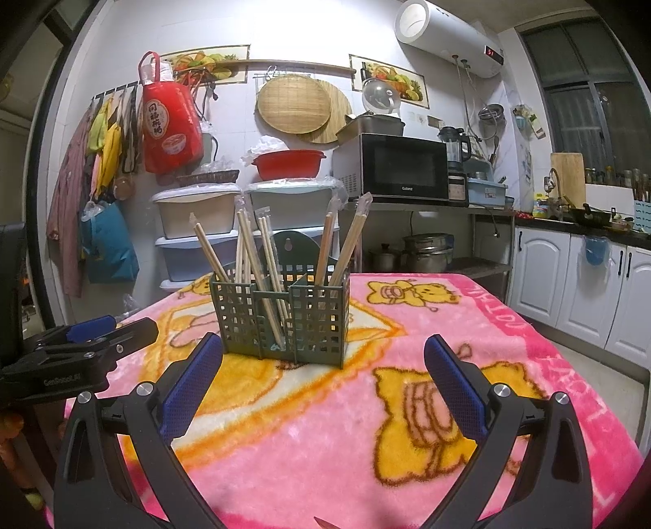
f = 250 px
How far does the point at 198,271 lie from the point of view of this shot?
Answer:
Around 84.3 cm.
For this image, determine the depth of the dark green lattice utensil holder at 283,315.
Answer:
Looks like 29.5 cm.
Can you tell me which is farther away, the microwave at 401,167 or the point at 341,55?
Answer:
I'd go with the point at 341,55.
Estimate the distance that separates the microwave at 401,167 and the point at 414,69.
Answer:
About 108.0 cm.
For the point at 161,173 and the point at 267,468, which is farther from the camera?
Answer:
The point at 161,173 is the farther one.
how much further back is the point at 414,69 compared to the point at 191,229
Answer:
Approximately 43.6 cm.
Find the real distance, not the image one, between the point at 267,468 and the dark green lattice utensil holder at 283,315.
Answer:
I'd say 18.0 cm.
